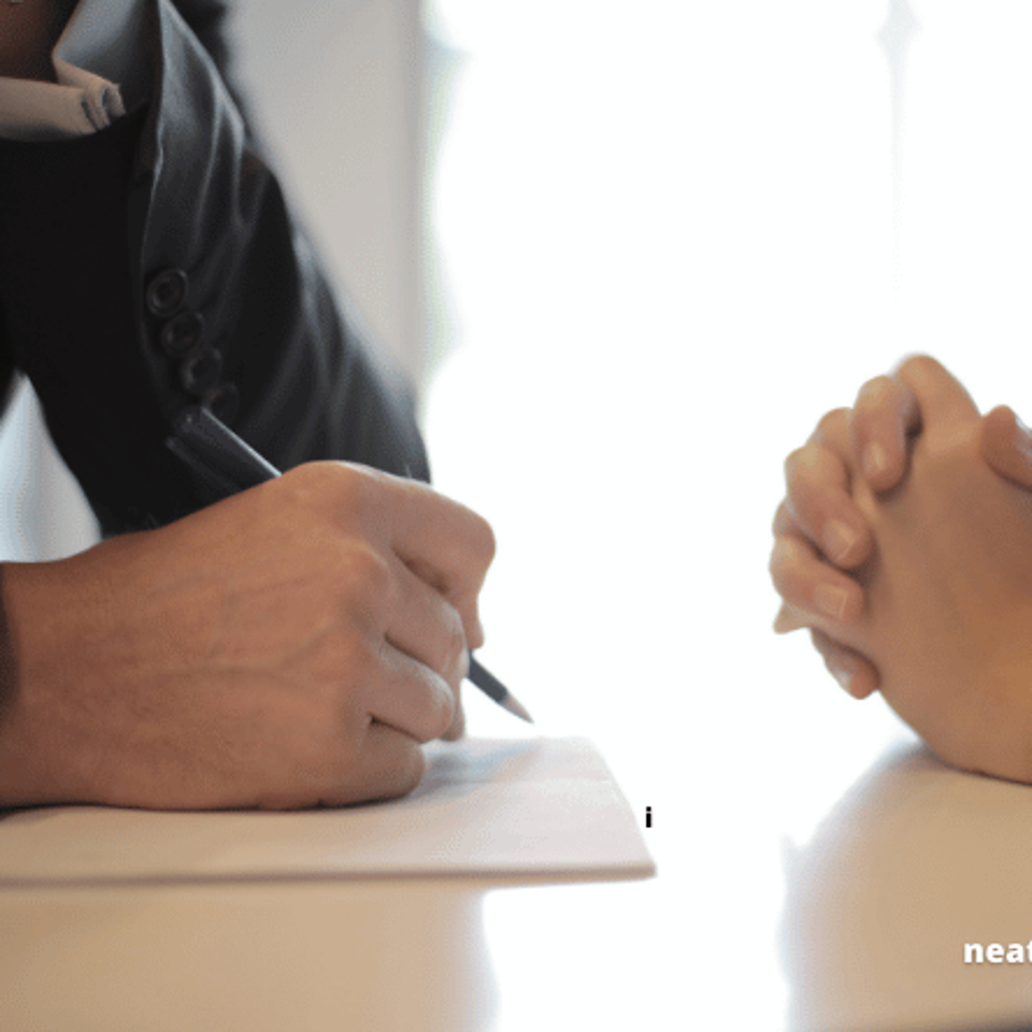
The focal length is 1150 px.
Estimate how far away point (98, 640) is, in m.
0.233
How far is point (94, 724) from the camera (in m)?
0.230
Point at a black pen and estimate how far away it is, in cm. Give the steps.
Position in the image: (247, 473)
Endpoints: (177, 417), (531, 719)
Span in the image = √((531 - 177)² + (719 - 417)²) = 465 px
Physical span ≈ 10.5 cm
Depth = focal length · physical span / span in the image = 1150 · 10.5 / 465 = 26.0 cm
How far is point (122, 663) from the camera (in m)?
0.232
